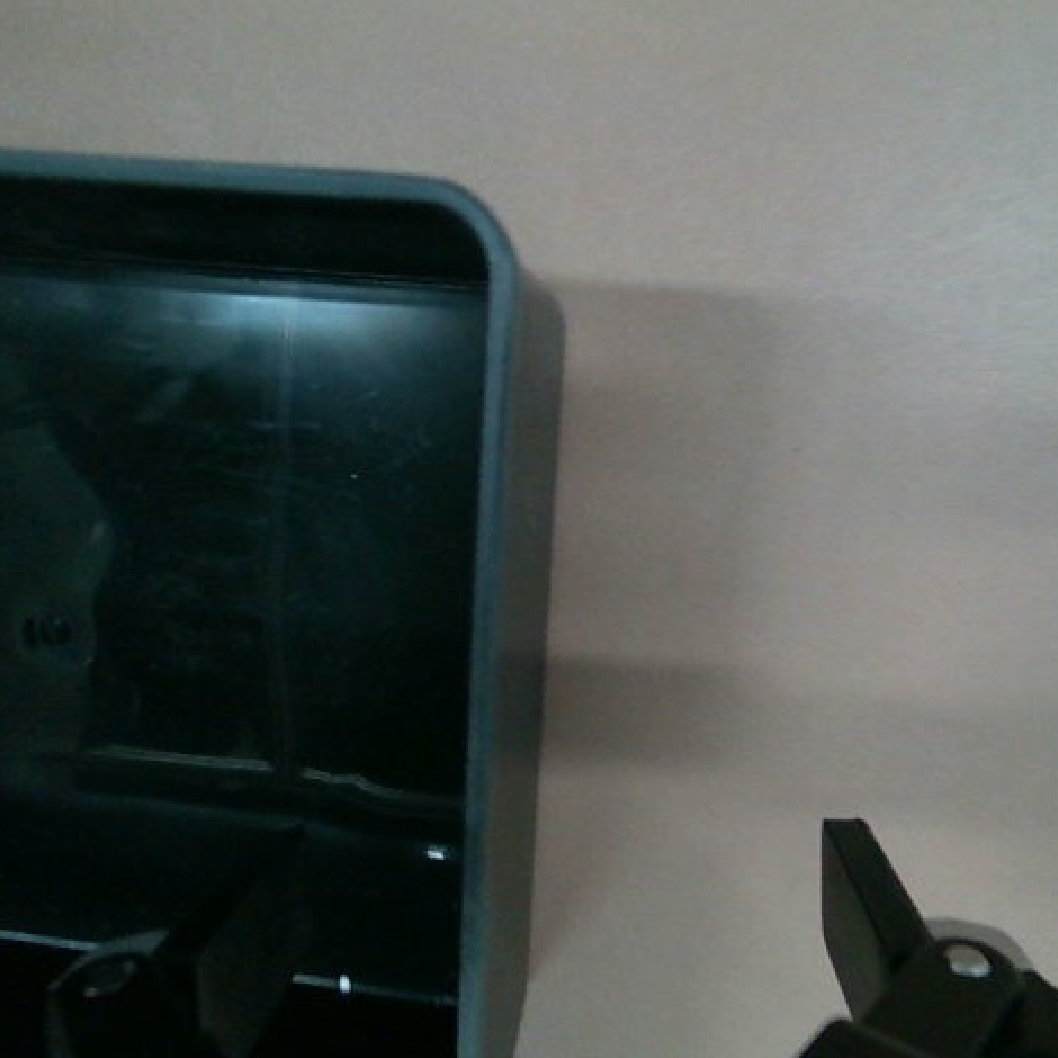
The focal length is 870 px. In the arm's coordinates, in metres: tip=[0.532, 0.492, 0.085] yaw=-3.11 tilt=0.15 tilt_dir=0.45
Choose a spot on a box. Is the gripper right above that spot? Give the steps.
Box: at (230, 410)
Spot straight below the gripper: (624, 679)
Offset right in the picture ≈ -0.106 m
Offset up in the picture ≈ 0.076 m
Picture right, in the arm's axes = (cos(yaw), sin(yaw)) = (cos(-3.11), sin(-3.11)) = (-1.000, -0.032)
Picture up, in the arm's axes = (-sin(yaw), cos(yaw)) = (0.032, -1.000)
Move = offset right × picture right + offset up × picture up = -0.106 × (-1.000, -0.032) + 0.076 × (0.032, -1.000) = (0.108, -0.073) m
Goal = tip + move = (0.532, 0.492) + (0.108, -0.073) = (0.640, 0.419) m
Distance to move = √(0.108² + (-0.073)²) = 0.130 m
Lined up (within 0.02 m)? 0.130 ≥ 0.02, so no
